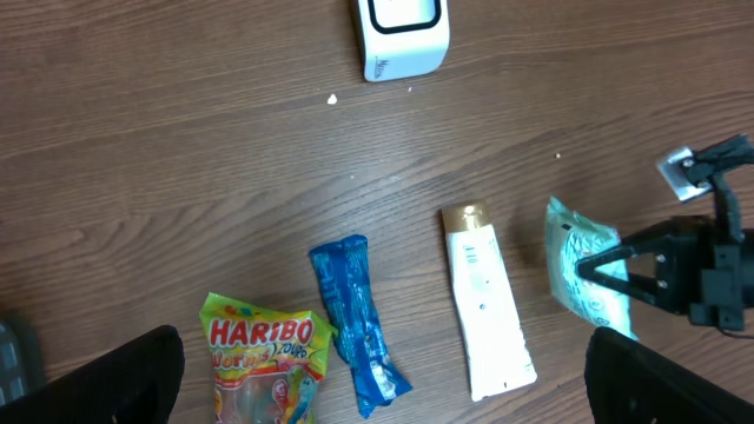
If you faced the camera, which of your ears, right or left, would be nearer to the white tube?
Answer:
left
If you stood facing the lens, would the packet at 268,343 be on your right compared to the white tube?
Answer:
yes
